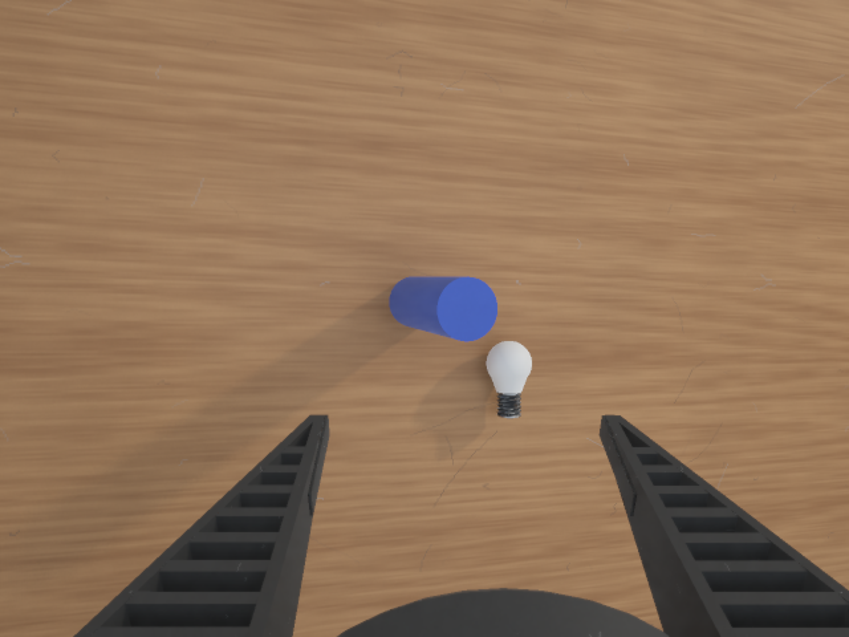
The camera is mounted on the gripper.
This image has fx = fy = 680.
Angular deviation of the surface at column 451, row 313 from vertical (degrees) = 90 deg
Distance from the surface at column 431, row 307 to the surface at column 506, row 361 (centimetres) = 7.4cm
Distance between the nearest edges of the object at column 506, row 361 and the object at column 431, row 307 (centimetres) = 3.0cm
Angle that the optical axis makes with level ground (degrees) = 73 deg
